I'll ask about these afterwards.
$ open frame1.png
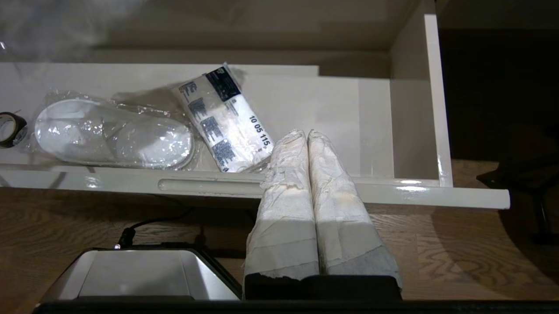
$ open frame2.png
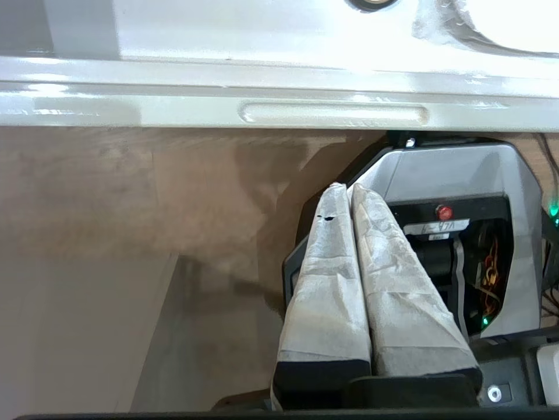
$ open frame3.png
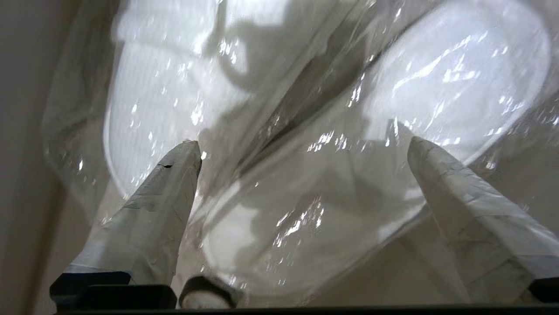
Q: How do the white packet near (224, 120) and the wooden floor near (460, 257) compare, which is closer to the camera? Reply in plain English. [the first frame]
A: Out of the white packet near (224, 120) and the wooden floor near (460, 257), closest to the camera is the white packet.
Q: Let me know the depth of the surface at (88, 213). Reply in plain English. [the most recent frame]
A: The distance from the camera to the surface at (88, 213) is 0.288 m.
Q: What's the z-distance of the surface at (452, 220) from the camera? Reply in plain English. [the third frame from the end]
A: The distance between the lens and the surface at (452, 220) is 0.742 m.
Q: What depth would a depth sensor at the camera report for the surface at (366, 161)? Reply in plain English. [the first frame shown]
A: From where the picture was taken, the surface at (366, 161) is about 0.436 m away.
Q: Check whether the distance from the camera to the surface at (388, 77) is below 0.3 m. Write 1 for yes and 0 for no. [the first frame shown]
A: 0
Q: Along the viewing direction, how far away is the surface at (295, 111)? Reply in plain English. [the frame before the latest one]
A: The depth of the surface at (295, 111) is 0.246 m.
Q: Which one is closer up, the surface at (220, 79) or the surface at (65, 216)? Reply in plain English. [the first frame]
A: In the depth comparison of the surface at (220, 79) and the surface at (65, 216), the closer one is the surface at (220, 79).
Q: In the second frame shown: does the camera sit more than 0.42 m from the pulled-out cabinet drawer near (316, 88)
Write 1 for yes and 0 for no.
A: 0
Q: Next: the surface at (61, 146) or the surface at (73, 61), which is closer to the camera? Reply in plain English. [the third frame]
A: Of the surface at (61, 146) and the surface at (73, 61), the shallower in depth is the surface at (73, 61).
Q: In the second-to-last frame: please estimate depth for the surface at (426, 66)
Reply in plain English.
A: The camera's distance to the surface at (426, 66) comes out to 0.437 m.
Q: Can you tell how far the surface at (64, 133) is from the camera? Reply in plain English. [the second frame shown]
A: The estimated depth of the surface at (64, 133) from the camera is 0.828 m.
